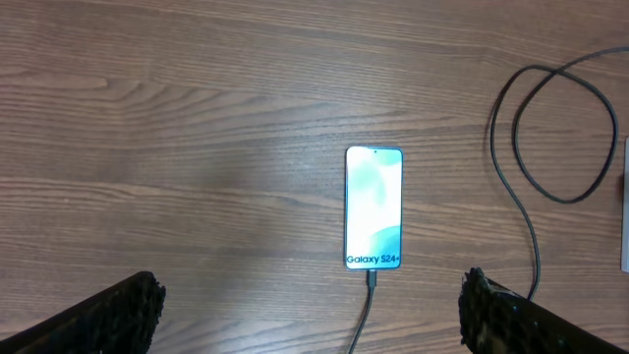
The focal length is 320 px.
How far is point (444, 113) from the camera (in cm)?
43.7
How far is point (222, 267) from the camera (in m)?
0.40
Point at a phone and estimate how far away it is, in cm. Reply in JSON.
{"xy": [371, 161], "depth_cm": 41.4}
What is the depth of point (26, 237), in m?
0.36
